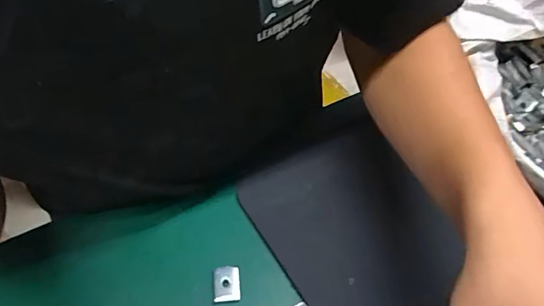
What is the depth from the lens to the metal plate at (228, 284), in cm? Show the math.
Edges: (226, 266), (226, 302)
Physical span parallel to the image plane: about 2.9 cm
Apparent span = 302 - 266 = 36 px
Focal length: about 410 px
Distance = focal length * physical span / apparent span = 410 * 2.9 / 36 = 33.0 cm
